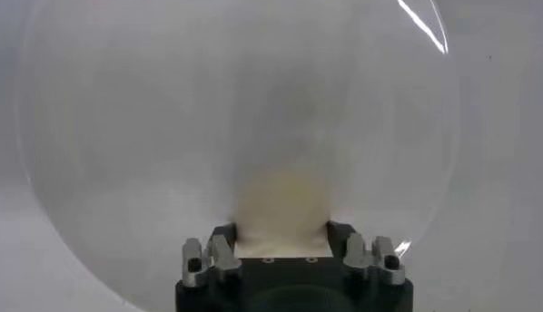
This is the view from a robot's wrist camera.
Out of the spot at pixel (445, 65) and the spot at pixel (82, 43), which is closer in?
the spot at pixel (82, 43)
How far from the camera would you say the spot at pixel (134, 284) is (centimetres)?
roughly 21.3 centimetres
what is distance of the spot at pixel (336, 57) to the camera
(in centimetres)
roughly 23.8 centimetres
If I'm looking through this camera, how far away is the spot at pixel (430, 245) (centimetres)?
roughly 28.4 centimetres
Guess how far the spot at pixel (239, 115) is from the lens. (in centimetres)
roughly 22.7 centimetres
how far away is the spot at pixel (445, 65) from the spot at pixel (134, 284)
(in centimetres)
roughly 28.9 centimetres
